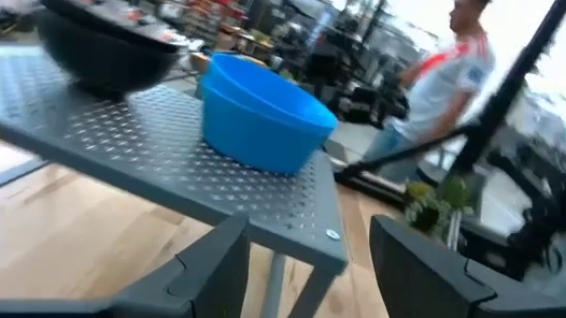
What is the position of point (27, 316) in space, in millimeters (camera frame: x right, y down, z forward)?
(-25, 15, 33)

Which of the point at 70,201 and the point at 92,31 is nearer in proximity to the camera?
the point at 92,31

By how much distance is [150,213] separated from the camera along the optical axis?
0.426 metres

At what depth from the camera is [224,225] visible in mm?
95

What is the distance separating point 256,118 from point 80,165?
12.1 centimetres

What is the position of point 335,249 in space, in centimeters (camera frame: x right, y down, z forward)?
(3.5, 6.1, 23.1)

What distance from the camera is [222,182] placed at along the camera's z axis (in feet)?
0.860

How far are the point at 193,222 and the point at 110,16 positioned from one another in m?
0.260

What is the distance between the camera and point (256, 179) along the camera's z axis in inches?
11.46

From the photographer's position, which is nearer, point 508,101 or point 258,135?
point 258,135

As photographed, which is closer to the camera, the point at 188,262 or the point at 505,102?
the point at 188,262

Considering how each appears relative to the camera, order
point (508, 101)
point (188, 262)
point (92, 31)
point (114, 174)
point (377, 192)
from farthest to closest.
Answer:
1. point (377, 192)
2. point (508, 101)
3. point (92, 31)
4. point (114, 174)
5. point (188, 262)

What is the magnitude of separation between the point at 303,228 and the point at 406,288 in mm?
164

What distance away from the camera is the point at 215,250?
0.076m

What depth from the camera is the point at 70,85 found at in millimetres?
314

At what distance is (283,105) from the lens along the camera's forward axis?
1.169 feet

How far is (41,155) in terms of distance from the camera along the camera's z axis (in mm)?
218

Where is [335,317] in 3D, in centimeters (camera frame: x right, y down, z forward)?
(5.9, 18.1, 38.9)

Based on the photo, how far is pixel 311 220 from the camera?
0.857ft

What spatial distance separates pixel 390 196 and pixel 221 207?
2.155 feet

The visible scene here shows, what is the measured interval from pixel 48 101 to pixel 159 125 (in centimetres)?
8.6

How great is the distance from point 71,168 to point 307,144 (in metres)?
0.167

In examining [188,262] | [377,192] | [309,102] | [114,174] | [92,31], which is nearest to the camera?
[188,262]
